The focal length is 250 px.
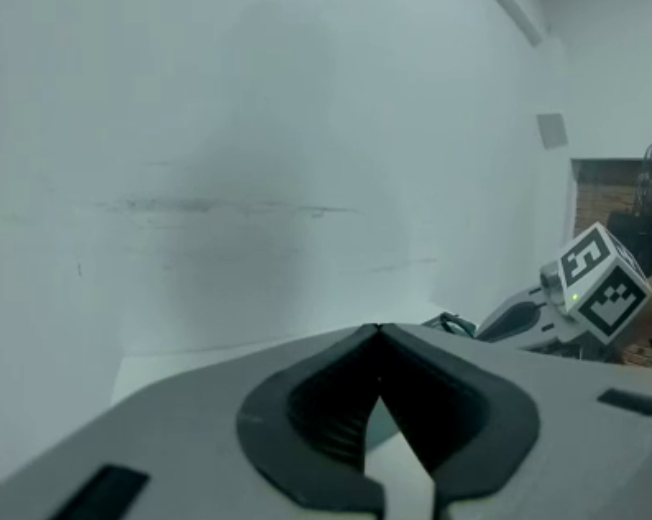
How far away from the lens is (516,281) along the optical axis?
1.12 metres

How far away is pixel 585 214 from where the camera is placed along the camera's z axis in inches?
39.00

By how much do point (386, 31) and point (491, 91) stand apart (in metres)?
0.57

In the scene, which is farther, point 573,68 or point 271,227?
point 573,68

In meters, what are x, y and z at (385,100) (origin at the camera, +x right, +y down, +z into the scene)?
(0.137, -0.394, 0.518)

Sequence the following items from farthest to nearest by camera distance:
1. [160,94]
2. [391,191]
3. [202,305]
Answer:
[391,191] → [202,305] → [160,94]

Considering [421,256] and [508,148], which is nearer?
[421,256]

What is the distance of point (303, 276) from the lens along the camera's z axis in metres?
0.56

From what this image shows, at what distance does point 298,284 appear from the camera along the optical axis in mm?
561

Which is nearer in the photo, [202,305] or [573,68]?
[202,305]

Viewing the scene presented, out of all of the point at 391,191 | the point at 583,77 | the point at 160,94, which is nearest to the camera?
the point at 160,94

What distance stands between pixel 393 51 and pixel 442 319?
0.69 m

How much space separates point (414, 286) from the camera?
72.8cm

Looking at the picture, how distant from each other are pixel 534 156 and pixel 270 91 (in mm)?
1380

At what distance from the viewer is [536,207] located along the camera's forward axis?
3.561 ft

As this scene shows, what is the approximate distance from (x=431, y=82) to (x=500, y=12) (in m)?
0.80

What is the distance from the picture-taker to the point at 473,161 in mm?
727

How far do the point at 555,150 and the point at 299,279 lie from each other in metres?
1.55

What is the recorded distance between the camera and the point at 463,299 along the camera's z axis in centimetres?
88.6

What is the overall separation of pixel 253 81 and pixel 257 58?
0.05 meters

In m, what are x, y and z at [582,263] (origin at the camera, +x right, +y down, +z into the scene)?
(0.229, 0.017, 0.157)

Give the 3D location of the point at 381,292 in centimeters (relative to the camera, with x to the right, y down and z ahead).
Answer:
(14.9, 9.3, 67.4)

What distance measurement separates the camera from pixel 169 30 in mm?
301
